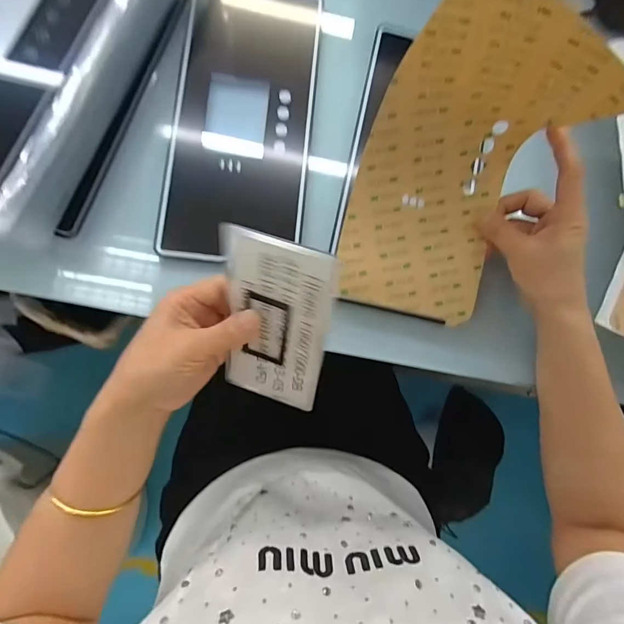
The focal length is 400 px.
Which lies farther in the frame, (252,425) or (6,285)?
(252,425)

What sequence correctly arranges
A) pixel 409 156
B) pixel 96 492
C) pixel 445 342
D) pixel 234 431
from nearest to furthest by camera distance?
pixel 96 492
pixel 409 156
pixel 445 342
pixel 234 431

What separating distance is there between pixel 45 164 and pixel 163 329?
6.25 inches

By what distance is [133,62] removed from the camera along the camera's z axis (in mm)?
363

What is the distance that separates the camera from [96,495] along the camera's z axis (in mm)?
297

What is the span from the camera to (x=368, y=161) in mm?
339

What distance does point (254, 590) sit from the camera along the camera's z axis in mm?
223

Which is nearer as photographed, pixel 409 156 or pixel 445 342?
pixel 409 156

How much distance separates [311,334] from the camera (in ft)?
0.95

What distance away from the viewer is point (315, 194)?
390 mm

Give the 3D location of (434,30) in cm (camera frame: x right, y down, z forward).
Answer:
(7.8, -17.8, 25.5)

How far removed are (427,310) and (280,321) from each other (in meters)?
0.14

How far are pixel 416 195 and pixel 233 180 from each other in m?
0.17

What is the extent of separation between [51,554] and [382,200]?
37.9 centimetres

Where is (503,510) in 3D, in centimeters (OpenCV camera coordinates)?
(37.6, 38.8, 76.2)

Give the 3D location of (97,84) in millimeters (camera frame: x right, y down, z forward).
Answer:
(-171, -182, 337)

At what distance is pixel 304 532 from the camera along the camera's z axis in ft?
0.88

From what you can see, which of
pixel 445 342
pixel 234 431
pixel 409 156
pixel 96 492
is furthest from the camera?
pixel 234 431

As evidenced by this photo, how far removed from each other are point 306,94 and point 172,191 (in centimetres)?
16.1

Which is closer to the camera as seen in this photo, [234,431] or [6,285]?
[6,285]

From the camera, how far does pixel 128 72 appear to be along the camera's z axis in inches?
14.24

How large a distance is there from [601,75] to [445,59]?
0.316 ft

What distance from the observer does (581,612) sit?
0.25 meters
